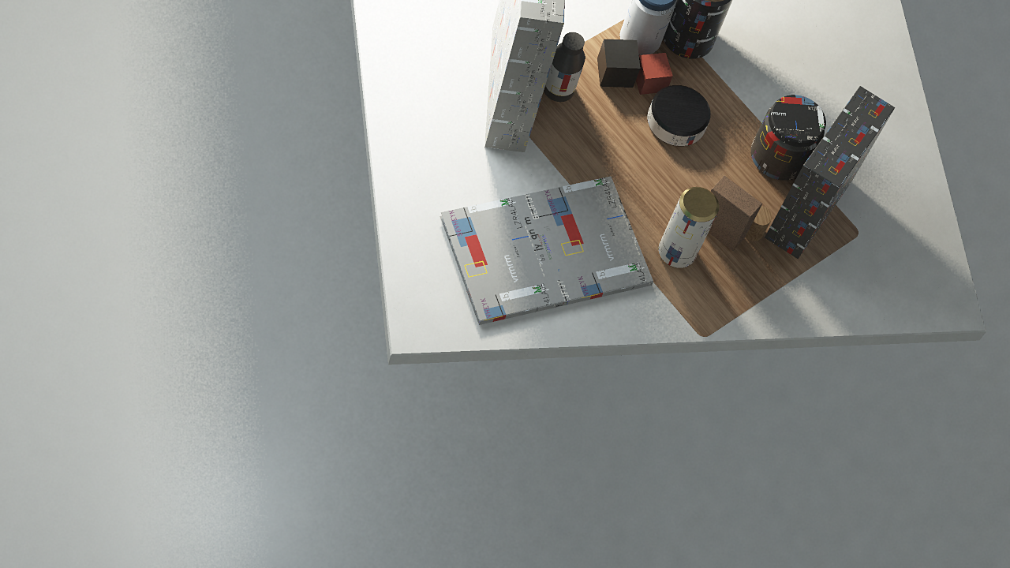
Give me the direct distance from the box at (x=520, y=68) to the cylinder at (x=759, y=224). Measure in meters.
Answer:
Roughly 0.40m.
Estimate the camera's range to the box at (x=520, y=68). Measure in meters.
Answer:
Roughly 2.61m.
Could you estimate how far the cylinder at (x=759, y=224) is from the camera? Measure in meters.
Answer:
Roughly 2.73m.
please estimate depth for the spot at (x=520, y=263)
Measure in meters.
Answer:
Roughly 2.69m.
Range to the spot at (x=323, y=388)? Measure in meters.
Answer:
Roughly 3.41m.
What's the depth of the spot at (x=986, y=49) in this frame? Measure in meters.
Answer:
Roughly 3.98m.
